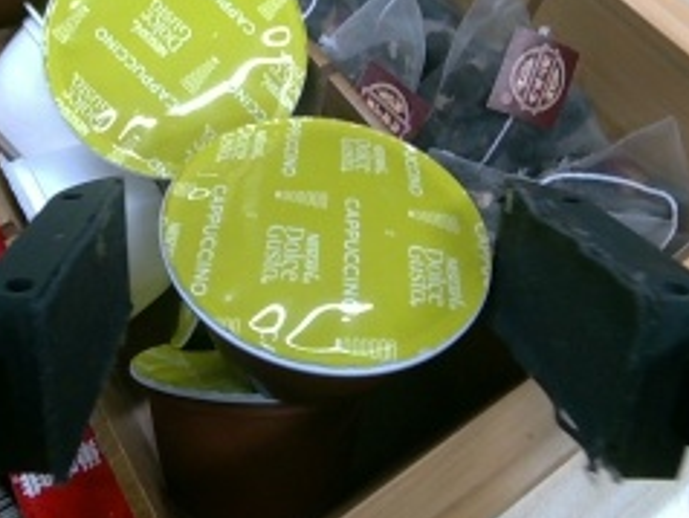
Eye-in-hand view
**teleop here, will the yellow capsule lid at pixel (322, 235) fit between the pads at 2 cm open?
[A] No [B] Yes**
A

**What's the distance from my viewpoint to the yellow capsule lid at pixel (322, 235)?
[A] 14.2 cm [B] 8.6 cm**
B

